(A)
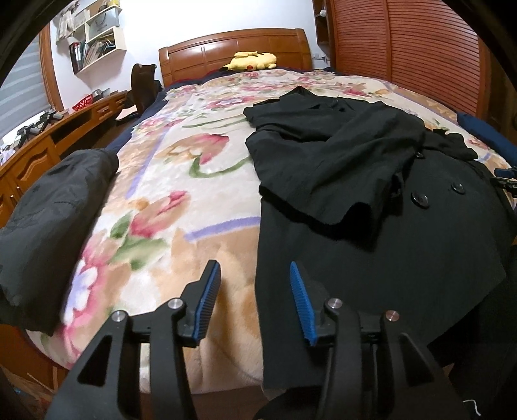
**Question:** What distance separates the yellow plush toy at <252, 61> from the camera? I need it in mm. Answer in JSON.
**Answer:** {"value_mm": 1316}

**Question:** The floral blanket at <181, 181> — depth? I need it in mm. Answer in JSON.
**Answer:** {"value_mm": 270}

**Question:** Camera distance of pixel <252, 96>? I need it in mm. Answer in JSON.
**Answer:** {"value_mm": 704}

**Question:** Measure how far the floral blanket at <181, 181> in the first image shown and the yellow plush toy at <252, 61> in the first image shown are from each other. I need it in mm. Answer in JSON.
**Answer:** {"value_mm": 1629}

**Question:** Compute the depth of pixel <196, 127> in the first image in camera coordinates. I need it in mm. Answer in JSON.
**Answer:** {"value_mm": 462}

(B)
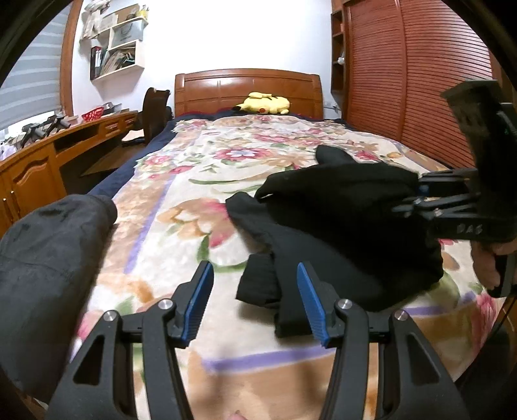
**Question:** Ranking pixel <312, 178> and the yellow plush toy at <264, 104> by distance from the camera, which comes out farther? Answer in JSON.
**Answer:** {"value": "yellow plush toy at <264, 104>"}

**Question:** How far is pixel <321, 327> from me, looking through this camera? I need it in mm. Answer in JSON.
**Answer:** {"value_mm": 67}

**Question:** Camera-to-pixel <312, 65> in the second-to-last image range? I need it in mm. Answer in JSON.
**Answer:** {"value_mm": 1665}

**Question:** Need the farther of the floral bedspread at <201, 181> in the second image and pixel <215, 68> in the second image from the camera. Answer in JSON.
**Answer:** {"value": "pixel <215, 68> in the second image"}

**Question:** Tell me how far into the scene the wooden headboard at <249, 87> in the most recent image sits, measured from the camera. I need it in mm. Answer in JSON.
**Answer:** {"value_mm": 1608}

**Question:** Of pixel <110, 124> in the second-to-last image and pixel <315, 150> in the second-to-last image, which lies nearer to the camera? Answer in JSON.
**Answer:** {"value": "pixel <315, 150> in the second-to-last image"}

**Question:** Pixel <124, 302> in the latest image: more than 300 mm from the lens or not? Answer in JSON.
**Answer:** {"value": false}

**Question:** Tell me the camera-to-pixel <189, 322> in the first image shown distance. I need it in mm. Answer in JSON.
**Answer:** {"value_mm": 65}

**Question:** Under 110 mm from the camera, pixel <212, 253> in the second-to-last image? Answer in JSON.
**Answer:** {"value": false}

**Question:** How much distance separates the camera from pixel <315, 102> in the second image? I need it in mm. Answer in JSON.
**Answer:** {"value_mm": 1761}

